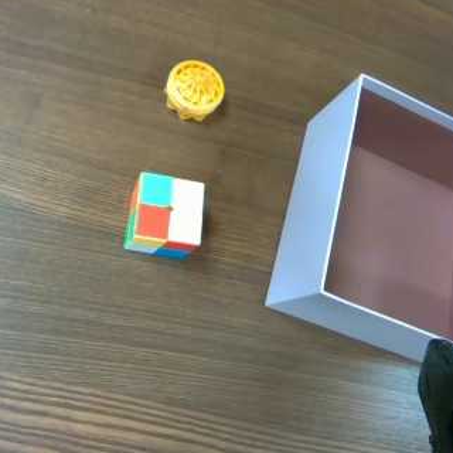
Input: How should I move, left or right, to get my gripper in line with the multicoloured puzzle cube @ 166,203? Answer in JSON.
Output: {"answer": "left"}
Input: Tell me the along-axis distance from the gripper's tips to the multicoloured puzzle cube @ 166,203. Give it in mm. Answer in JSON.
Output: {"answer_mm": 232}
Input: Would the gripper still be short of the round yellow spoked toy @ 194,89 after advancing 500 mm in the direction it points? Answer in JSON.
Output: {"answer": false}
